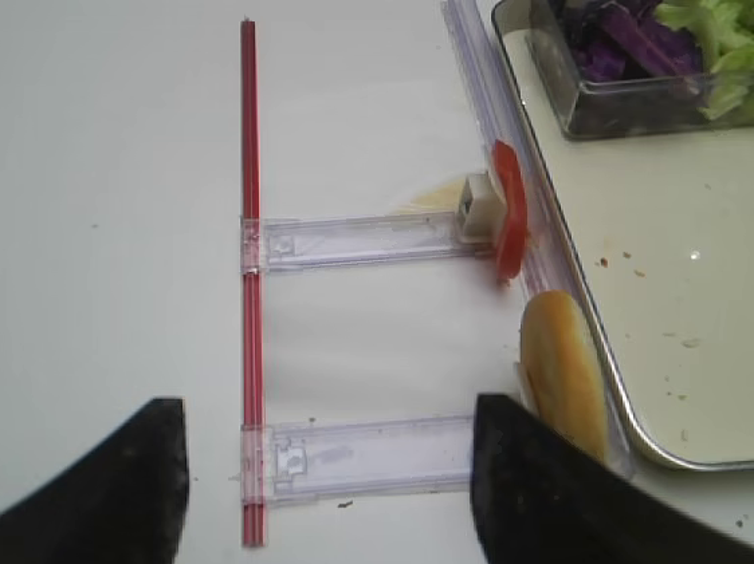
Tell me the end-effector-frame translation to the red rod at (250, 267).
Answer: 3.9 cm to the left, then 4.6 cm down, then 22.8 cm forward.
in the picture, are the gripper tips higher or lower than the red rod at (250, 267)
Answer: Lower.
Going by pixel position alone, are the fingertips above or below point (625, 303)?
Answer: Below.
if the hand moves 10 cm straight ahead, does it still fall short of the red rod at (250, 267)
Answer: yes
